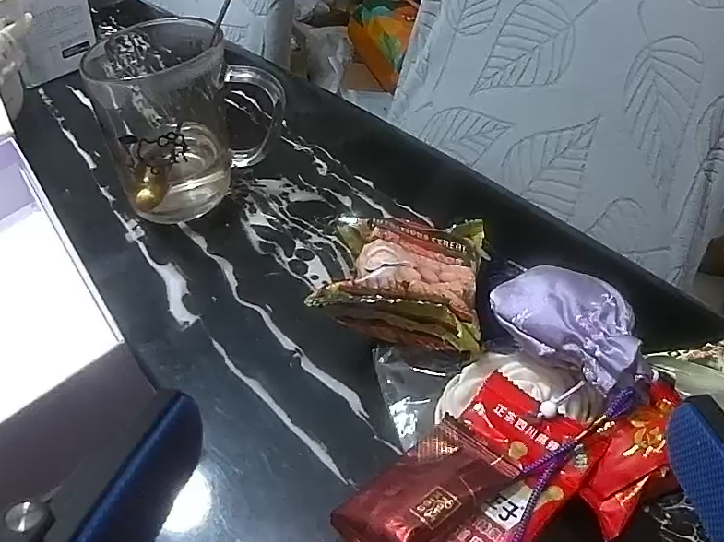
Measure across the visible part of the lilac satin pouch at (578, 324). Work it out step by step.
True span ≈ 4.2 cm
Edges: (551, 363), (608, 284)
Span in the image = √((608 − 551)² + (363 − 284)²) = 97 px
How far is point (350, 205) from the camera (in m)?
0.358
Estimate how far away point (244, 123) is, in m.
0.423
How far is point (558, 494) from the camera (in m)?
0.203
